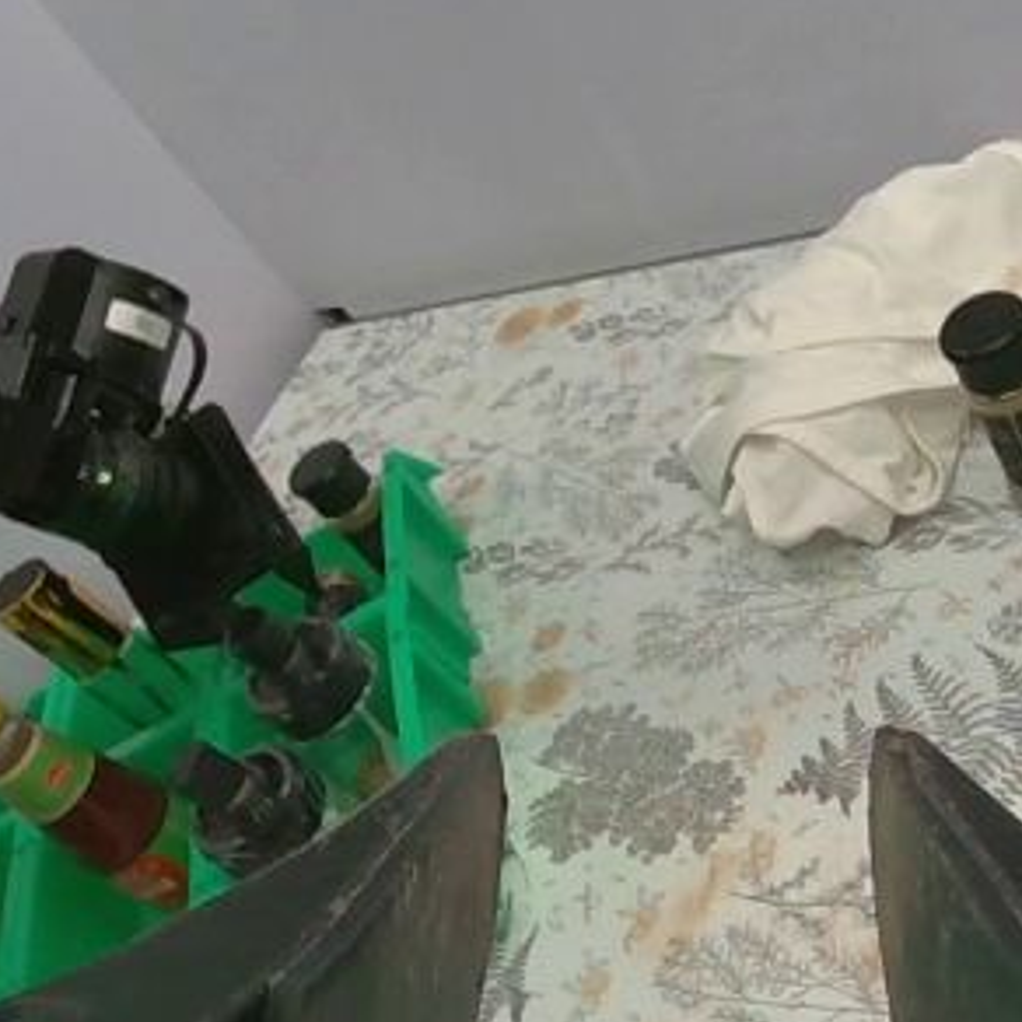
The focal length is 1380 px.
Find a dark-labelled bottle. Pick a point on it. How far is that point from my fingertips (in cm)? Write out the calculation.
Where the fingertips would meet: pixel (681, 767), depth ≈ 14.9 cm
Dark-labelled bottle: pixel (106, 810), depth ≈ 64.8 cm
Ahead = object depth − fingertip depth = 64.8 − 14.9 = 49.9 cm
Right of the fingertips ≈ -27.7 cm
Down from the fingertips ≈ 8.5 cm
Total distance = √(ahead² + right² + down²) = √(49.9² + (-27.7)² + 8.5²) = 57.7 cm
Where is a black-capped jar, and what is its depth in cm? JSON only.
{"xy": [992, 348], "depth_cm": 58.2}
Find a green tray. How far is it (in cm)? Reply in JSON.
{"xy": [50, 915], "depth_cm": 69.6}
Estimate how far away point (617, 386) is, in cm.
88.8
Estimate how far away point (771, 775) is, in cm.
62.8
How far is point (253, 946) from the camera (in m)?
0.086
